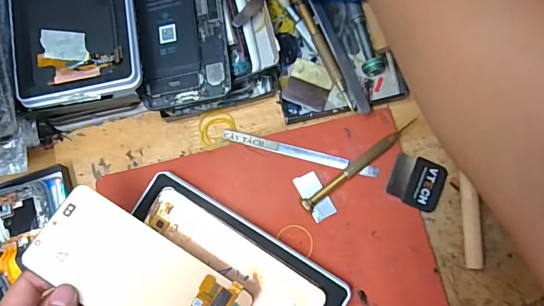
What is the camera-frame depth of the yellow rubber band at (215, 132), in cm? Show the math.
Edges: (198, 128), (236, 128)
Actual size parallel to the image plane: about 3.3 cm
Size in the image = 236 - 198 = 38 px
Focal length: about 430 px
Depth = focal length * actual size / size in the image = 430 * 3.3 / 38 = 37.3 cm
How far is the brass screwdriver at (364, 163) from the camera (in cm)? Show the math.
Edges: (303, 208), (415, 118)
Actual size parallel to the image plane: about 11.4 cm
Size in the image = sqrt((415 - 303)^2 + (208 - 118)^2) = 144 px
Depth = focal length * actual size / size in the image = 430 * 11.4 / 144 = 34.0 cm
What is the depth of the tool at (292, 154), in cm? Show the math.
Edges: (222, 133), (379, 173)
Actual size parallel to the image plane: about 13.3 cm
Size in the image = sqrt((379 - 222)^2 + (173 - 133)^2) = 162 px
Depth = focal length * actual size / size in the image = 430 * 13.3 / 162 = 35.3 cm
